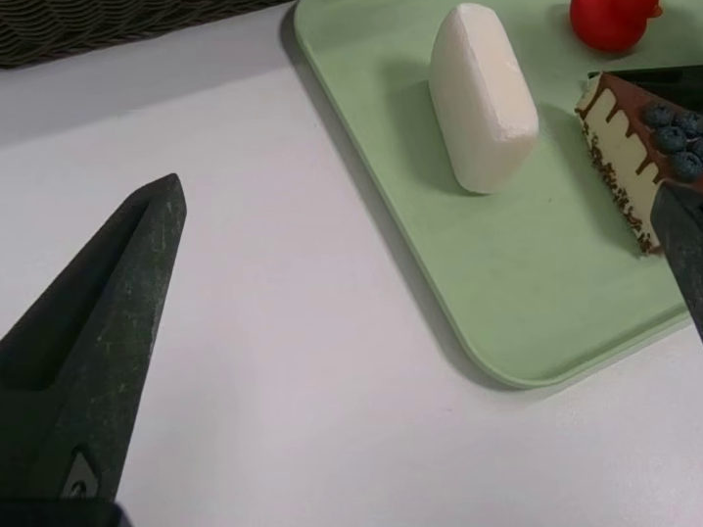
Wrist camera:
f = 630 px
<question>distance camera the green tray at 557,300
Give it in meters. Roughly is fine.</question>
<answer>Somewhere near 0.32 meters.</answer>
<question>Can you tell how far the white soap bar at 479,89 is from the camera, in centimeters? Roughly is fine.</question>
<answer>Roughly 30 centimeters.</answer>
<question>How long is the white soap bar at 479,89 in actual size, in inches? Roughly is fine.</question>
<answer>4 inches end to end.</answer>
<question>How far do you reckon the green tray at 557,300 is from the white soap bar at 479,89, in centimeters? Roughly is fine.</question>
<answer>Estimated: 11 centimeters.</answer>
